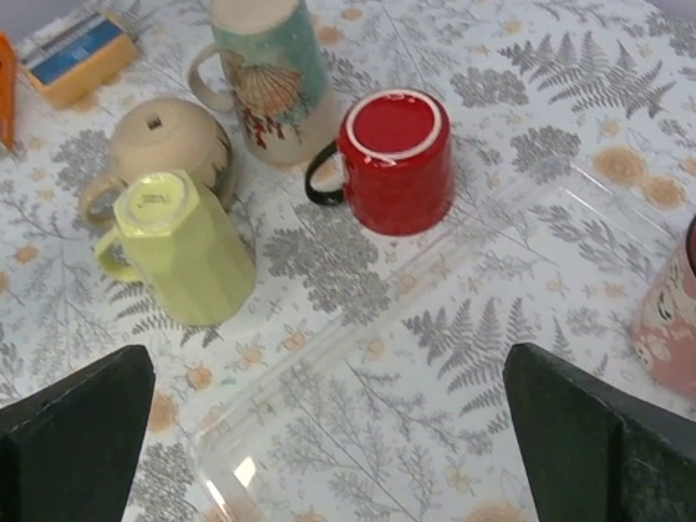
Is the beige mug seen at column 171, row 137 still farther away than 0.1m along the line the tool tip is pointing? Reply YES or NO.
YES
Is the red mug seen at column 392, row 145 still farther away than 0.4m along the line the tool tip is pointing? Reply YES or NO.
NO
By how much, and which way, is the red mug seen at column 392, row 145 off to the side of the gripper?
About 4.4cm right, I think.
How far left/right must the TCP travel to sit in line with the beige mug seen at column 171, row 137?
Best guess: 12.4cm left.
